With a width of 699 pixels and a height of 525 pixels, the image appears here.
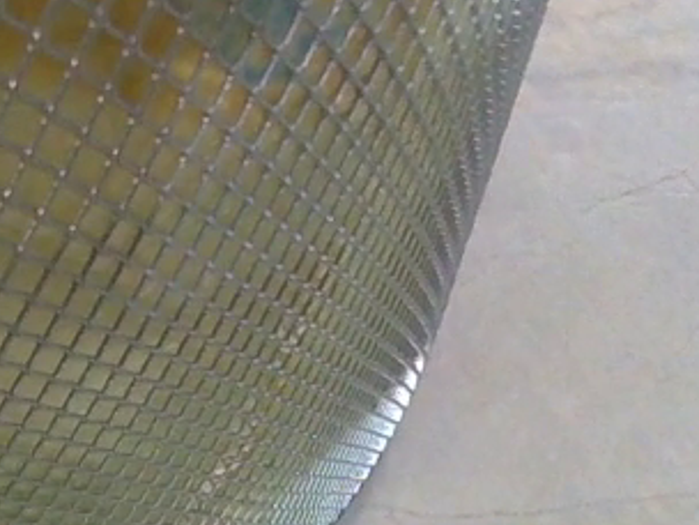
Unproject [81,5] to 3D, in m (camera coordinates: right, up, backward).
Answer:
(-0.021, 0.020, -0.069)

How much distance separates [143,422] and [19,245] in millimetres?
34

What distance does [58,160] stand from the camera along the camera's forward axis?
0.076 m

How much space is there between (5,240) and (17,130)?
1.1 cm

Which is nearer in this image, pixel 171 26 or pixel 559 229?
pixel 171 26

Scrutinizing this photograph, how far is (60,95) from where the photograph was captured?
0.072 meters

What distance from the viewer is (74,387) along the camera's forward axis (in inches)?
3.67

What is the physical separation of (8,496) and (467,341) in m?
0.149

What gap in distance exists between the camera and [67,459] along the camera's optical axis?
100 mm

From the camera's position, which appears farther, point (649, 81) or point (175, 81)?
point (649, 81)

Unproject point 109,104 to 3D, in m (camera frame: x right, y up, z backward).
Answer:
(-0.021, 0.014, -0.076)

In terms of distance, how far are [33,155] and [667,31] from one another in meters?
0.298

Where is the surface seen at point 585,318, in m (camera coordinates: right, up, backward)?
(0.059, -0.014, -0.241)

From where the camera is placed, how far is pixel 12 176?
74 millimetres

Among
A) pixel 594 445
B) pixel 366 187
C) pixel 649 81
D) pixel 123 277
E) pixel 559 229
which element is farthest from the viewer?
pixel 649 81

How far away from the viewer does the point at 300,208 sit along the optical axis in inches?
3.94

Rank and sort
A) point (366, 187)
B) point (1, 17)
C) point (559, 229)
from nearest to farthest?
point (1, 17), point (366, 187), point (559, 229)

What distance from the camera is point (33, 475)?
0.099 metres

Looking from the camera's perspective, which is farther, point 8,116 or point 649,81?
point 649,81

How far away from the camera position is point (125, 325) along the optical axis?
92 millimetres

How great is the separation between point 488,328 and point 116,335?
6.12 inches

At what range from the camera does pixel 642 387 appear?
0.227 m
